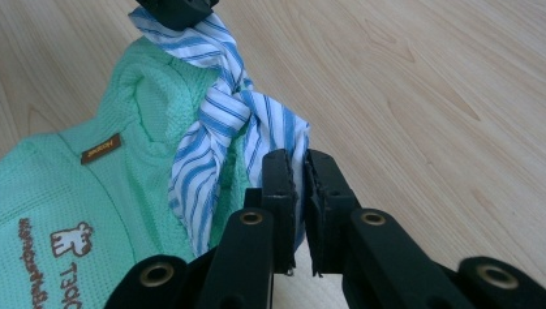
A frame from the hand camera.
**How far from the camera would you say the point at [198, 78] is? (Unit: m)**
About 0.135m.

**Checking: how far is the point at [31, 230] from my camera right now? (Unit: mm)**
About 177mm.

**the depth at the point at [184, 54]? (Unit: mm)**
About 132mm.

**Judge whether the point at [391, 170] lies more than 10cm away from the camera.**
Yes.

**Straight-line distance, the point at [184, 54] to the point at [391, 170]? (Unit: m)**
About 0.159m.

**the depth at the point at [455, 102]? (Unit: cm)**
About 23.3cm.

